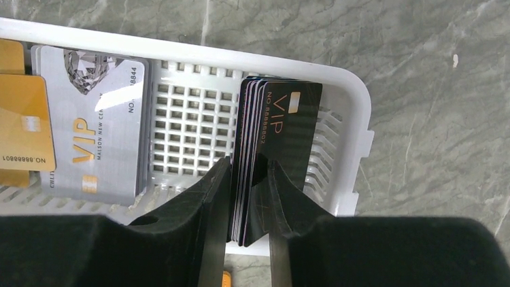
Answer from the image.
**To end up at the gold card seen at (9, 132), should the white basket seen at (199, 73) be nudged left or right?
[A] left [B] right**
[A] left

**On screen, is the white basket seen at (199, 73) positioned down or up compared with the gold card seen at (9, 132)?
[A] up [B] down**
[A] up

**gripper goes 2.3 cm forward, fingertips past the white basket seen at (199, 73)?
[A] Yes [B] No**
[B] No

